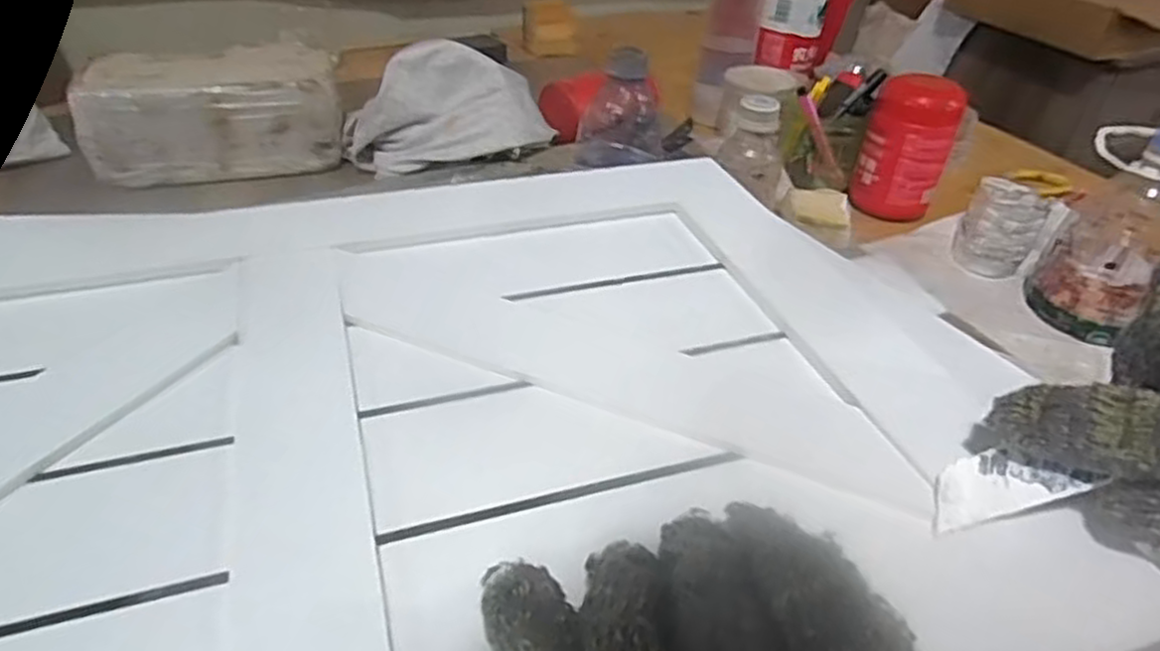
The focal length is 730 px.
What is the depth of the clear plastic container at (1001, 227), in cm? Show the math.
Opposite edges: (1023, 184), (977, 275)
Actual size ≈ 9.7 cm
Size in the image = √((1023 − 977)² + (275 − 184)²) = 102 px
Depth = focal length × actual size ÷ size in the image = 730 × 9.7 ÷ 102 = 69.4 cm
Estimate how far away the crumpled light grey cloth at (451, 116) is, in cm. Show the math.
Opposite edges: (345, 155), (543, 116)
Actual size ≈ 20.2 cm
Size in the image = √((543 − 345)² + (155 − 116)²) = 202 px
Depth = focal length × actual size ÷ size in the image = 730 × 20.2 ÷ 202 = 73.0 cm
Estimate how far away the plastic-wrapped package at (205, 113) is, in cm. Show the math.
Opposite edges: (73, 126), (340, 103)
Actual size ≈ 27.4 cm
Size in the image = √((340 − 73)² + (126 − 103)²) = 268 px
Depth = focal length × actual size ÷ size in the image = 730 × 27.4 ÷ 268 = 74.6 cm
